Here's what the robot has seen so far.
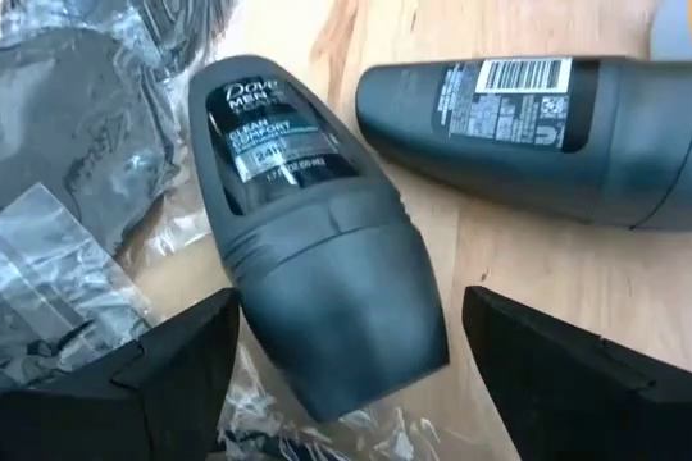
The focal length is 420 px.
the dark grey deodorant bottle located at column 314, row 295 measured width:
4.5 centimetres
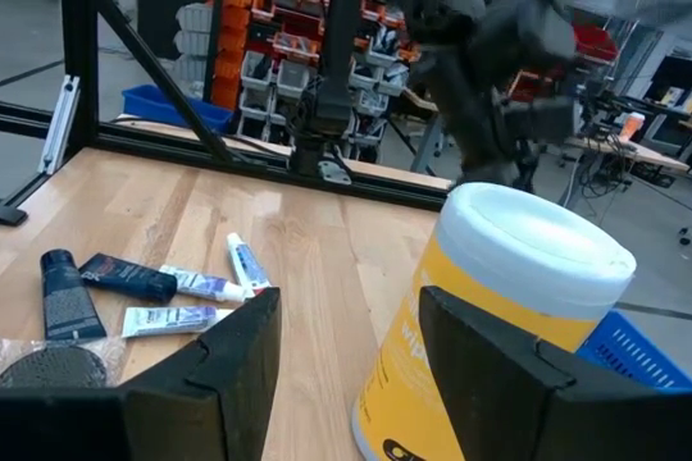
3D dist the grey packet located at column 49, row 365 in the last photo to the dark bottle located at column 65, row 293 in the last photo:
7.3 centimetres
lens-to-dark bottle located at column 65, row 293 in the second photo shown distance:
36.7 centimetres
